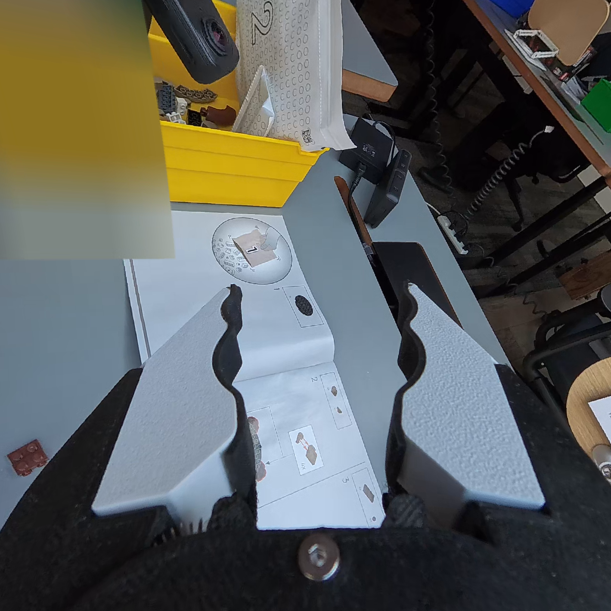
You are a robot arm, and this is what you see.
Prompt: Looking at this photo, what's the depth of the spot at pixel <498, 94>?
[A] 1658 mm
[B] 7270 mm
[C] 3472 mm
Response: [C]

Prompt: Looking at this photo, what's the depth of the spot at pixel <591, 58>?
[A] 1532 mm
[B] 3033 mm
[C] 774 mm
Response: [A]

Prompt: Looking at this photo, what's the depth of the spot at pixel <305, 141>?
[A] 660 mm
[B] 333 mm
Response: [B]

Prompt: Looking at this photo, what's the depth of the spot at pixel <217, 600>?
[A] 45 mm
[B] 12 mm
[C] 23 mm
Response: [A]

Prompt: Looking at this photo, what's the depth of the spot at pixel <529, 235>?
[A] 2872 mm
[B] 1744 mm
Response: [B]

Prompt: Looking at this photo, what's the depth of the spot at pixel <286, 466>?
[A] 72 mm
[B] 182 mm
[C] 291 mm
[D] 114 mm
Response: [C]

